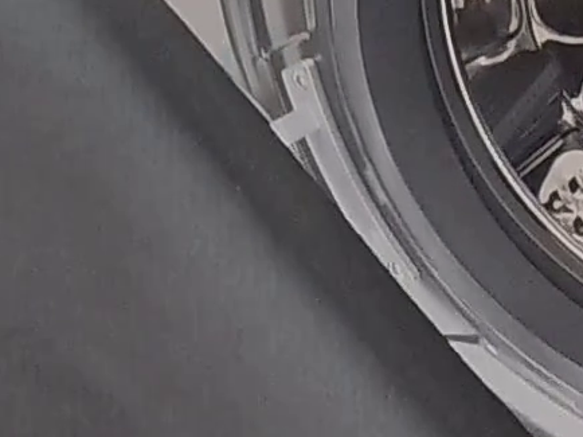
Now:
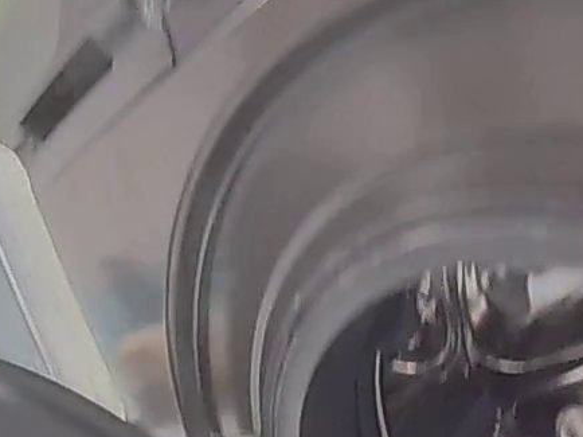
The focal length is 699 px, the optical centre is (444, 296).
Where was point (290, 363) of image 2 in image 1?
out of view
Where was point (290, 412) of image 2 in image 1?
out of view
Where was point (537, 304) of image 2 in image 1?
out of view
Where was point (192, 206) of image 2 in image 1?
out of view
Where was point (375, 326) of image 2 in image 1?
out of view
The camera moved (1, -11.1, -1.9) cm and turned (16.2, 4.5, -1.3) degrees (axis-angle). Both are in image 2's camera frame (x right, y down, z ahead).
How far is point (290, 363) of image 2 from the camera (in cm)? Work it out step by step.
In image 1: out of view, so can't triangulate
Estimated depth: about 30.6 cm
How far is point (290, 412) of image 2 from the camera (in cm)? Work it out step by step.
In image 1: out of view, so can't triangulate
Estimated depth: about 32.2 cm
